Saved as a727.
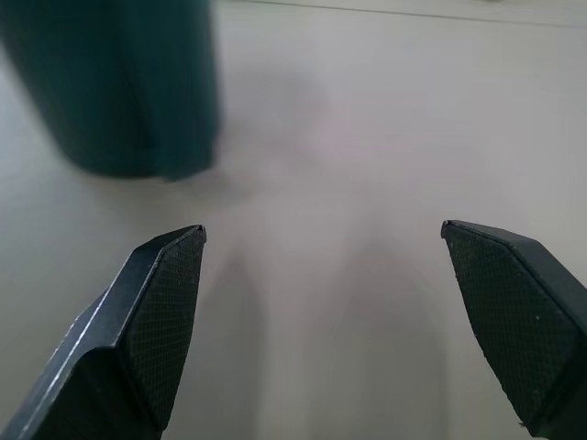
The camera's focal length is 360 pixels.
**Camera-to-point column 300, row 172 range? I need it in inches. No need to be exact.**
6

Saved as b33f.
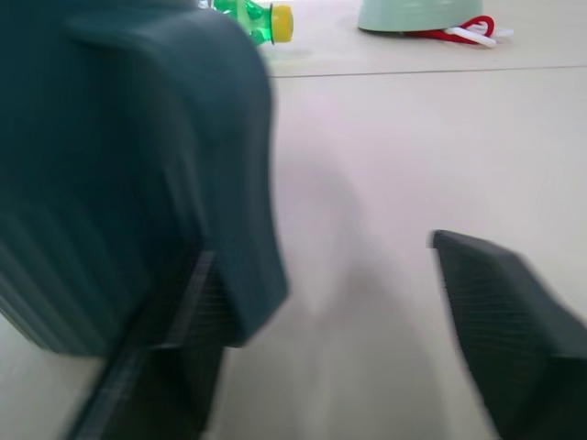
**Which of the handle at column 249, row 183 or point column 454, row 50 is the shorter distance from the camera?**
handle at column 249, row 183

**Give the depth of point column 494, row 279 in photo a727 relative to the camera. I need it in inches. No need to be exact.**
3

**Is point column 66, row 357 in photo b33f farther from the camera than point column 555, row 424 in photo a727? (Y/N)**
Y

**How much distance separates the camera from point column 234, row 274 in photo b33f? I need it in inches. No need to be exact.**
3

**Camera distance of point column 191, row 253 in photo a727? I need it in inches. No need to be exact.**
4

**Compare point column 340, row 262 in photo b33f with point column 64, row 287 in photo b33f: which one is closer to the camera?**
point column 64, row 287 in photo b33f

